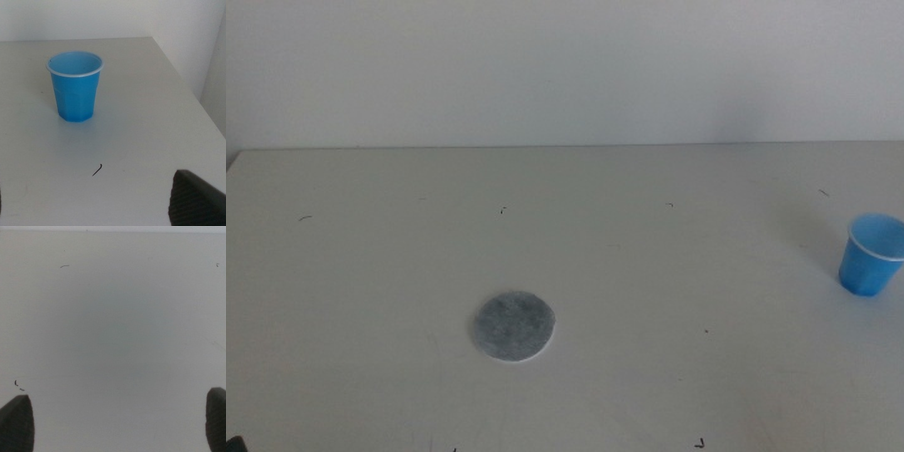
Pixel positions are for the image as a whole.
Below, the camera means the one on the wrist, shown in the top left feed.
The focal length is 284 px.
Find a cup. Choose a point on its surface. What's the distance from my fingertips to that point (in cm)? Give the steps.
Where the fingertips would meet: at (87, 188), depth ≈ 11.9 cm
Cup: at (75, 88), depth ≈ 33.9 cm
Forward = object depth − fingertip depth = 33.9 − 11.9 = 22.0 cm
Right of the fingertips ≈ -0.3 cm
Down from the fingertips ≈ -6.1 cm
Straight-line distance = √(forward² + right² + down²) = √(22.0² + (-0.3)² + (-6.1)²) = 22.8 cm
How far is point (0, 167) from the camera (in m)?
0.32
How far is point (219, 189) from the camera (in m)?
0.28
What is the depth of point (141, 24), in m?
0.61
